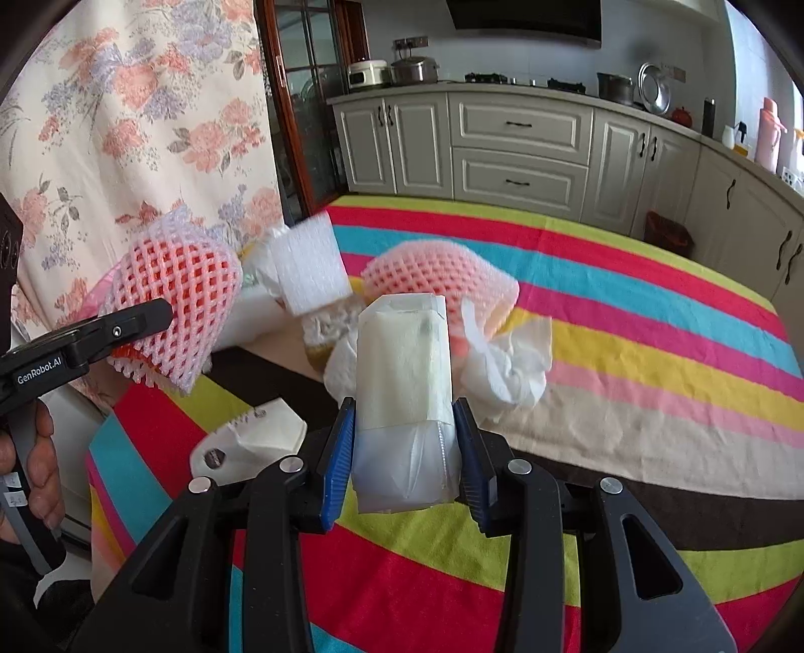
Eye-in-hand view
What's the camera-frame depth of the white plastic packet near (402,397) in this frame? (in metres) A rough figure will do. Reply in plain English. The range from the camera to the white plastic packet near (402,397) is 0.11 metres.
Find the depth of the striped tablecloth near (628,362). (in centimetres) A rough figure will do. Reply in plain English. The estimated depth of the striped tablecloth near (628,362) from the camera is 21 centimetres.
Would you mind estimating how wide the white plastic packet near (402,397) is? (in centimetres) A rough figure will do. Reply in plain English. The breadth of the white plastic packet near (402,397) is about 4 centimetres.
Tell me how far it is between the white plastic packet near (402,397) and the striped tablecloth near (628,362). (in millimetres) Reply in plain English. The straight-line distance between the white plastic packet near (402,397) and the striped tablecloth near (628,362) is 215 millimetres.
